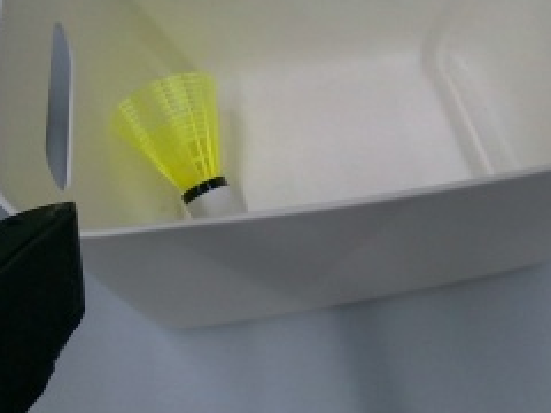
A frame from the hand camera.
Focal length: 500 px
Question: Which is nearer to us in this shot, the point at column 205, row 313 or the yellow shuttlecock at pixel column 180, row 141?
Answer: the point at column 205, row 313

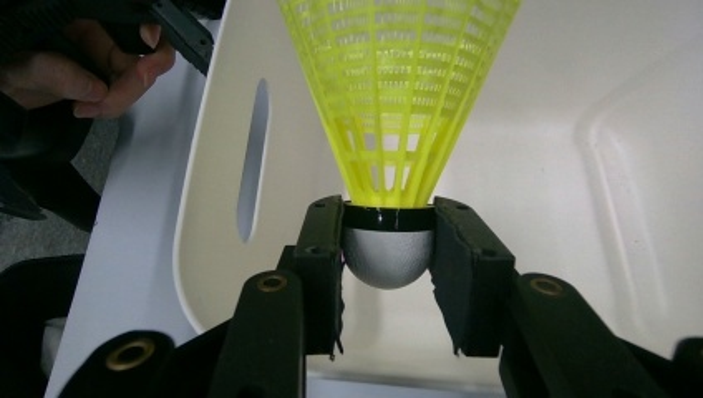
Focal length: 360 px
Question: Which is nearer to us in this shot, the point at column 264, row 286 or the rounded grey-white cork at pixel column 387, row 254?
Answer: the point at column 264, row 286

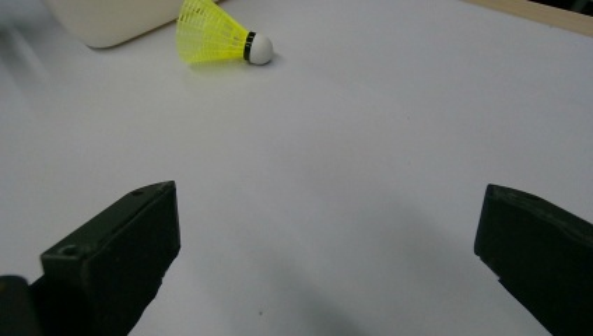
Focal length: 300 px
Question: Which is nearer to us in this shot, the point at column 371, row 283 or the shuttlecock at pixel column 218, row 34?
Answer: the point at column 371, row 283

